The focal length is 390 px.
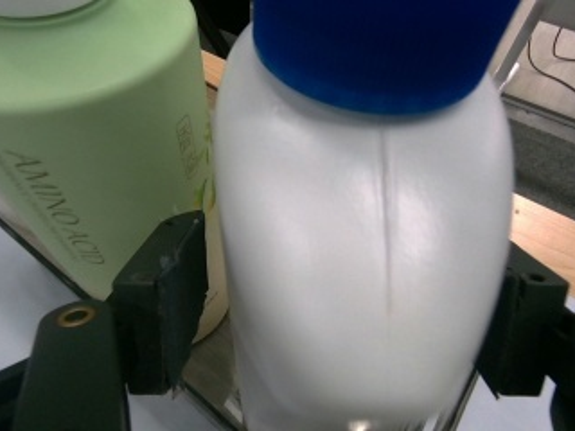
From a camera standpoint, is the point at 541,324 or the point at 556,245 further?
the point at 556,245

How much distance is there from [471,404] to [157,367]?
218mm

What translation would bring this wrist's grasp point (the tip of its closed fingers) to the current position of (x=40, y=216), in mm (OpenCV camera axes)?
(-87, -6, 11)

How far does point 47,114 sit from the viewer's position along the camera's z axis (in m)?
0.092

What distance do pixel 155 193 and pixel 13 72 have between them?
0.162 ft

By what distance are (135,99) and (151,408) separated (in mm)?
186

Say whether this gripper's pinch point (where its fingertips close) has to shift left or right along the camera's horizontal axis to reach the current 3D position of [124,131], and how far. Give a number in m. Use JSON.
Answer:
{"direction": "left", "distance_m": 0.051}

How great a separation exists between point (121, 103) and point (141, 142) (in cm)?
1.4

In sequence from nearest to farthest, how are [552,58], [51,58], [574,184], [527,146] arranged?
[51,58] < [574,184] < [527,146] < [552,58]

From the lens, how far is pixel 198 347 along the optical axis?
0.238 meters

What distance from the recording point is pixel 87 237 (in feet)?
0.428

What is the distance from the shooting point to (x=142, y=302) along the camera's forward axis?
0.069 m

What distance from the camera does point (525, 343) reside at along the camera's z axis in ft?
0.249

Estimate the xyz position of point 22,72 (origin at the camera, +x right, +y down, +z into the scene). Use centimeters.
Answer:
(-6.4, -3.5, 9.3)

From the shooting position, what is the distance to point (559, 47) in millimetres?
1633

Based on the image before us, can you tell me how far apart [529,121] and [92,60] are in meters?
1.574

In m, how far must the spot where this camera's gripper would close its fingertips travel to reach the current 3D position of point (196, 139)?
0.054

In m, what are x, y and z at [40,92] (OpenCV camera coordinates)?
(-0.059, -0.029, 0.091)

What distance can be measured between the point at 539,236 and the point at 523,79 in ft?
4.827

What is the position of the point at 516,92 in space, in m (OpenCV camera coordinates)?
(0.853, -0.458, 1.454)

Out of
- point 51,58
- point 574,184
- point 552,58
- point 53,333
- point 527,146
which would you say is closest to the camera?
point 53,333

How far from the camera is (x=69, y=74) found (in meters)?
0.094

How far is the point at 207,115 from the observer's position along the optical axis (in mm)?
140

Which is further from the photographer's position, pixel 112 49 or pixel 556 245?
pixel 556 245

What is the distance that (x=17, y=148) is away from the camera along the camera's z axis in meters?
0.098

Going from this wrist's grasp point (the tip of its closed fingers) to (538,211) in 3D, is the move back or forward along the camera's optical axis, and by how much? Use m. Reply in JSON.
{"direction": "forward", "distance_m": 0.227}

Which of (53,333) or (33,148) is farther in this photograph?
(33,148)
